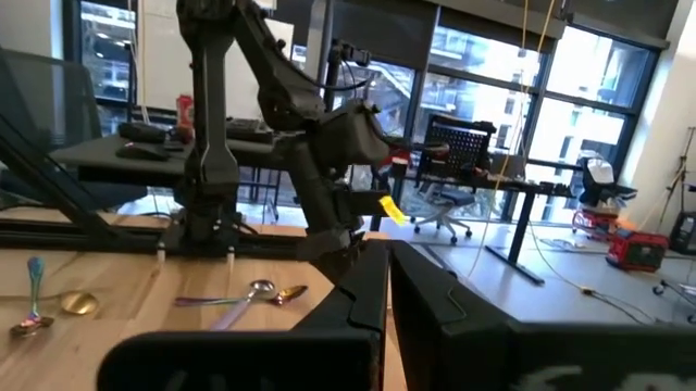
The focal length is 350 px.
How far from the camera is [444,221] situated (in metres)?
3.64

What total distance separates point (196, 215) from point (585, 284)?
11.066 ft

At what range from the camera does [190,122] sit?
1.33 meters

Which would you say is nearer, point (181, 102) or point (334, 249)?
point (334, 249)

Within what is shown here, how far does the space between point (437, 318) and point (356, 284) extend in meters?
0.02

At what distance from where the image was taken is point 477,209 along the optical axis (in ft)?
12.51

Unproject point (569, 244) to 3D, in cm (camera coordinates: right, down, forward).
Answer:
(245.2, 56.6, 400.4)

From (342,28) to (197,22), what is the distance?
9.763 ft

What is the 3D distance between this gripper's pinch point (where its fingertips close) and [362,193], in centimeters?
32.5

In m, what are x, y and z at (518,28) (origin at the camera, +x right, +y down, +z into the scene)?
(1.710, -1.743, 3.662)

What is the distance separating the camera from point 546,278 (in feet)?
9.92

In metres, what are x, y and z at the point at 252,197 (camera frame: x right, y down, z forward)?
(-1.027, 0.018, 3.573)

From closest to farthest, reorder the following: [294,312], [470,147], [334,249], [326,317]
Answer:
1. [326,317]
2. [334,249]
3. [294,312]
4. [470,147]

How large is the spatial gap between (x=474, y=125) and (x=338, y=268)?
2.11m

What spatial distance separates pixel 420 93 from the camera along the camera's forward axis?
3545mm

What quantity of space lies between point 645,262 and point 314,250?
4.32 meters

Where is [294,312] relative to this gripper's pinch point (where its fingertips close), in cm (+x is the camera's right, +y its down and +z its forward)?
(-9.3, 14.1, 37.3)

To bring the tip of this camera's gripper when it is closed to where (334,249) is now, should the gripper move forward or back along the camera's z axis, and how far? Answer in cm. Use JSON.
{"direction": "forward", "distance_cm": 26.0}

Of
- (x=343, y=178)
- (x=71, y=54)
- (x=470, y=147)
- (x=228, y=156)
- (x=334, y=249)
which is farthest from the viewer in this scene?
(x=71, y=54)

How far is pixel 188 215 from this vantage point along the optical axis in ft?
1.92

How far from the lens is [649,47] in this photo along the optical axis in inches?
166.30

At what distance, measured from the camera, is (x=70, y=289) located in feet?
1.48

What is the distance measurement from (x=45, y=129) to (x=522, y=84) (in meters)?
4.13

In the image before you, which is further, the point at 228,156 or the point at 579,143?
the point at 579,143

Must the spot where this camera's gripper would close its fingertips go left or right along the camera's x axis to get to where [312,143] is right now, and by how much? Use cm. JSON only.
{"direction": "left", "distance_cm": 6.0}

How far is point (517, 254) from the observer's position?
10.545 ft

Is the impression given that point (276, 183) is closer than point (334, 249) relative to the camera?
No
